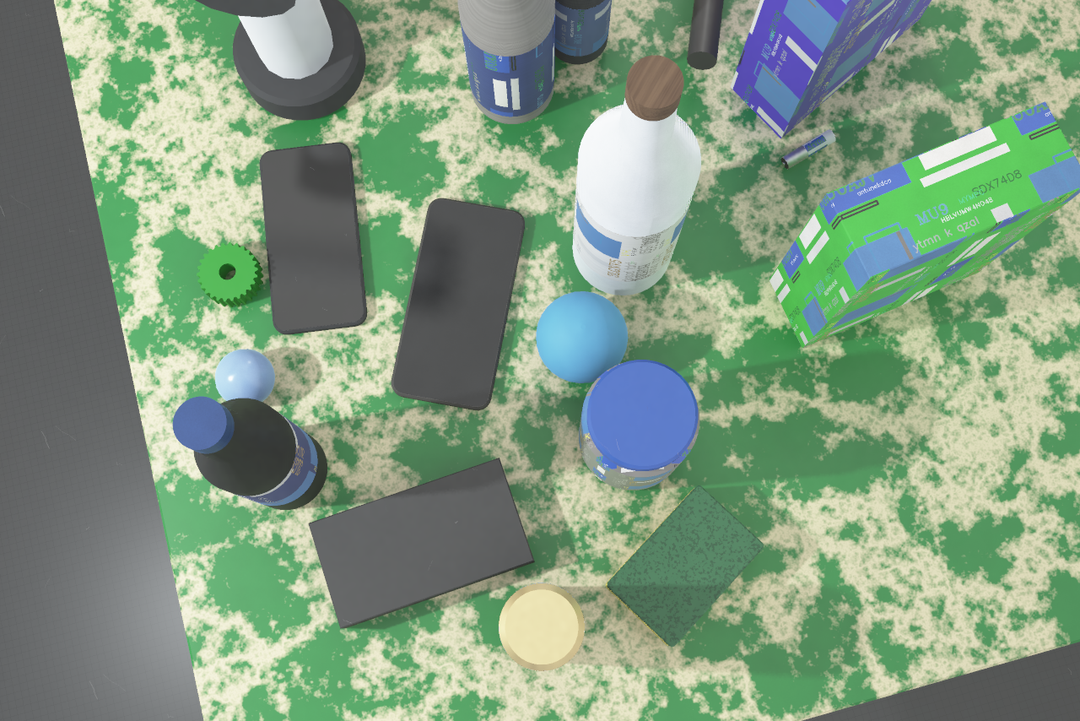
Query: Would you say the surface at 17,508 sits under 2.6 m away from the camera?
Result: Yes.
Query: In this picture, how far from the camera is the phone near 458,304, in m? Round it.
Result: 0.92 m.
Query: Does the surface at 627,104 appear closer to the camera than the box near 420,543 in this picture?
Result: Yes.
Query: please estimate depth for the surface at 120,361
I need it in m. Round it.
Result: 1.83 m.
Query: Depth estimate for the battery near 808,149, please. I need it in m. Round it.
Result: 0.94 m.
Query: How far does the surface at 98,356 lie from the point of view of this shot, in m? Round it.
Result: 1.83 m.
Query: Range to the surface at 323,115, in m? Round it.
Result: 0.96 m.
